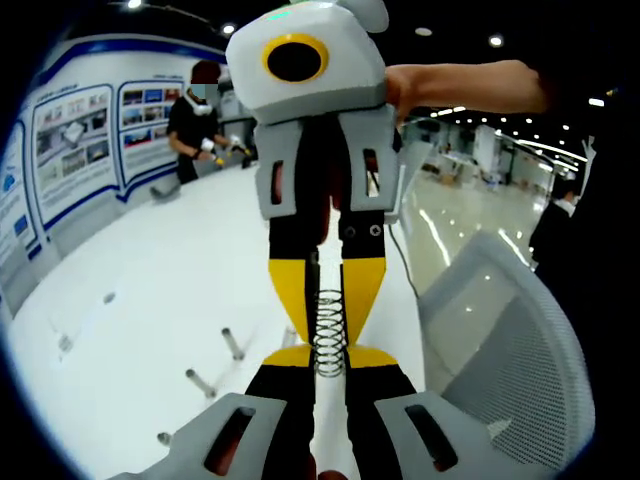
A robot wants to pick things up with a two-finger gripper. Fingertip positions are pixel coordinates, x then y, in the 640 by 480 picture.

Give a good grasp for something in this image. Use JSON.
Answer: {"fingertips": [[192, 394], [211, 375]]}

